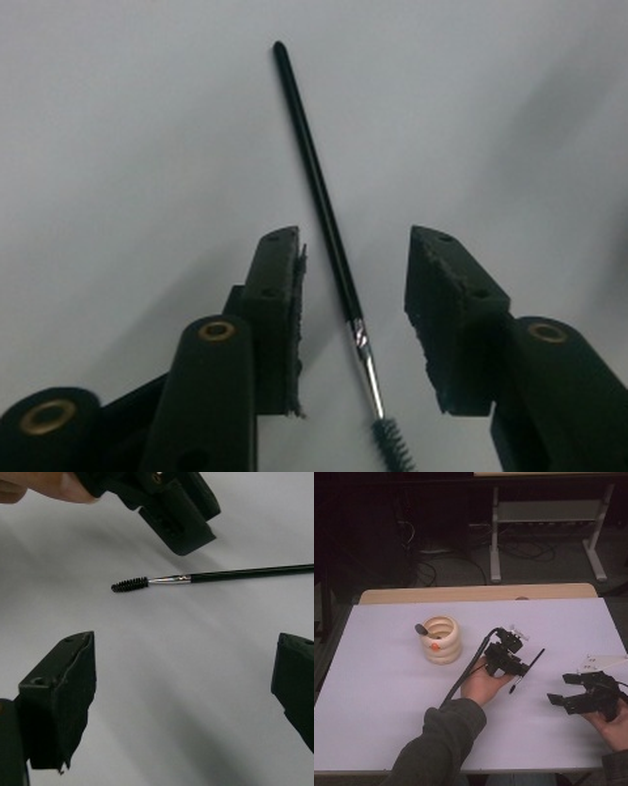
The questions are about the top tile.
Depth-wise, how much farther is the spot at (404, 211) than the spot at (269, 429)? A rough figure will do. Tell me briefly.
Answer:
Something like 0.03 metres.
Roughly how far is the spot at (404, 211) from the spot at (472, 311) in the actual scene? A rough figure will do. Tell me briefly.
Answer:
Around 0.09 metres.
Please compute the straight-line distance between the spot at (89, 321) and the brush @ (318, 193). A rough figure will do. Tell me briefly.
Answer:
Around 0.08 metres, point to point.
